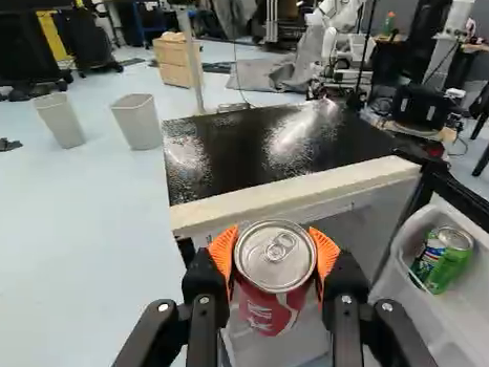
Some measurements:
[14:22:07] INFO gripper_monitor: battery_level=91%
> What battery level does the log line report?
The log line reports a battery level of 91%.
> What is the longest dimension of the green can at (443, 260)? Answer in a sentence.
The span of the green can at (443, 260) along its longest direction is 12.2 cm.
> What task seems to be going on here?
The gripper seems to be picking up or moving a drink can, perhaps to sort it into a bin.
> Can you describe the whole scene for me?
In the foreground, a black gripper with orange pads is holding a red can with a silver top, and a green can sits in a white bin on the right. Behind them is a glossy black tabletop with a pale front edge. The room beyond has a light floor, two pale bins on the left, and assorted equipment in the background.
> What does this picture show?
A gripper with orange pads holds a red can in a workshop-like room, with a shiny black tabletop behind it and a green can in a white bin to the right.
